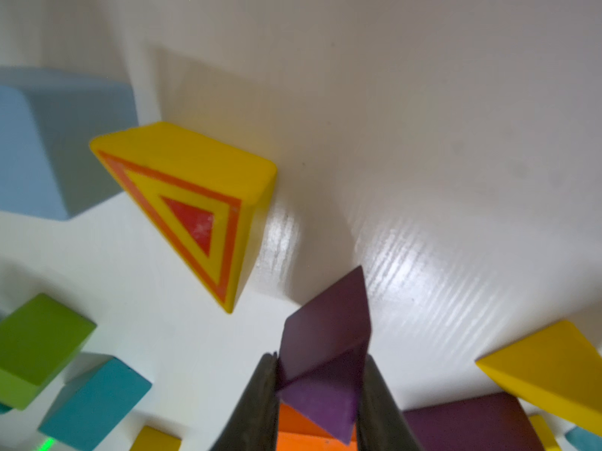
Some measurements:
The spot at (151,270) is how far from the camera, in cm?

11.4

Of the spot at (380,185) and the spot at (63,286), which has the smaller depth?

spot at (380,185)

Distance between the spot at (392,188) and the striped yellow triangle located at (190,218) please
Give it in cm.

6.2

